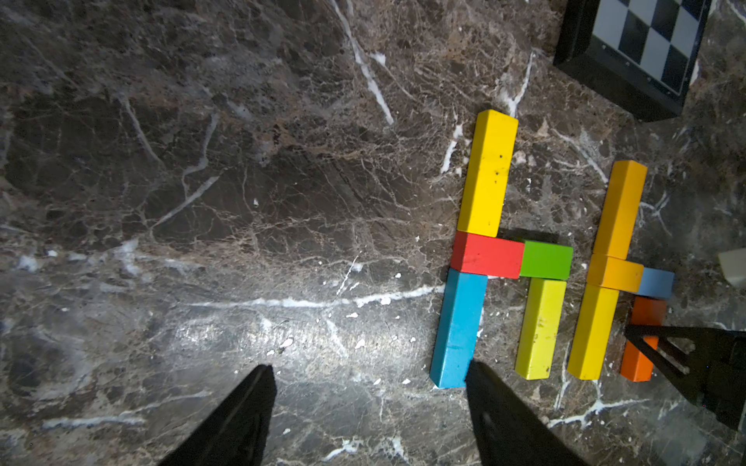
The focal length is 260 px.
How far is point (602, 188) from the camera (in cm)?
26.7
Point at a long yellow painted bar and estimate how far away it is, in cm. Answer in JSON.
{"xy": [599, 298], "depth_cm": 26.1}
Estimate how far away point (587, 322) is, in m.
0.266
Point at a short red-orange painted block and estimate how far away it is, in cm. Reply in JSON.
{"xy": [483, 254], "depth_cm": 20.9}
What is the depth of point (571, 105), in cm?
24.2
